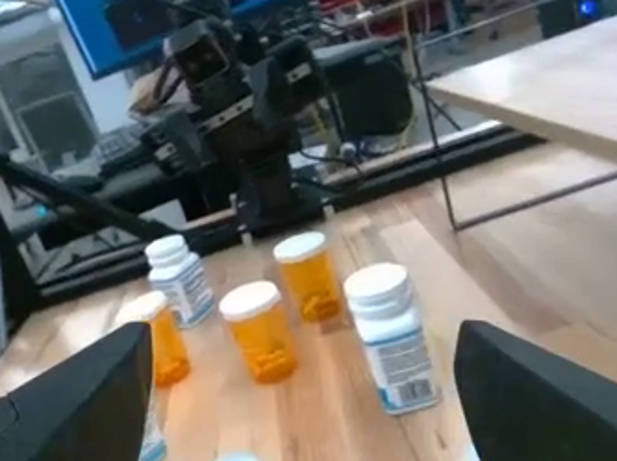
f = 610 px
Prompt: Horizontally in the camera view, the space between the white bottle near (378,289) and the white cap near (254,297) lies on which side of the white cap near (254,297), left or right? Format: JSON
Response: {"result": "right"}

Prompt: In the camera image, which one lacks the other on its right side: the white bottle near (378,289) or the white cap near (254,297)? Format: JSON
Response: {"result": "the white bottle"}

